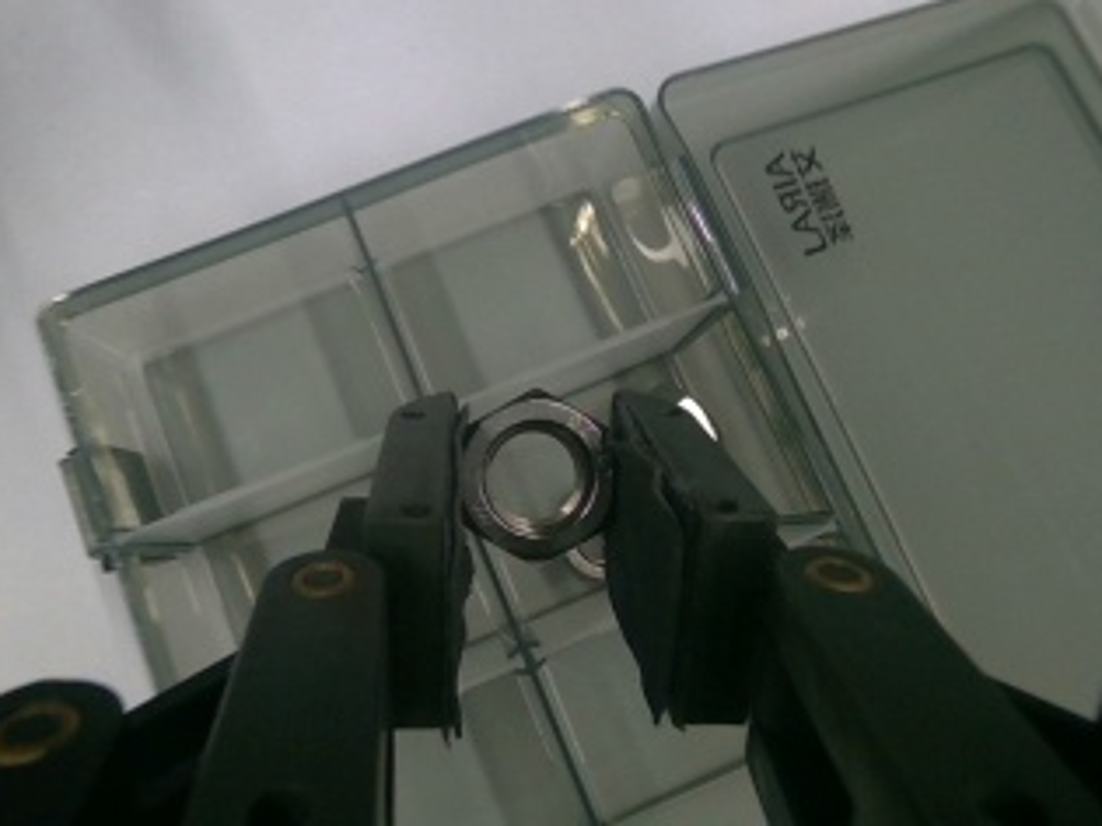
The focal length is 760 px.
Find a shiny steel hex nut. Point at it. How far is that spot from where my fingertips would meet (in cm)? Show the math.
Where the fingertips would meet: pixel (527, 450), depth ≈ 11.2 cm
Shiny steel hex nut: pixel (537, 414), depth ≈ 9.1 cm
Forward = object depth - fingertip depth = 9.1 - 11.2 = -2.1 cm
Right of the fingertips ≈ -0.1 cm
Down from the fingertips ≈ -0.5 cm
Total distance = √(forward² + right² + down²) = √((-2.1)² + (-0.1)² + (-0.5)²) = 2.2 cm
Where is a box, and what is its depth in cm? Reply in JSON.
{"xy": [872, 246], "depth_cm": 18.7}
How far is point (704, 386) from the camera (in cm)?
18.8
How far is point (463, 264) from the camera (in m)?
0.194
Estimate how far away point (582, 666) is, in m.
0.179
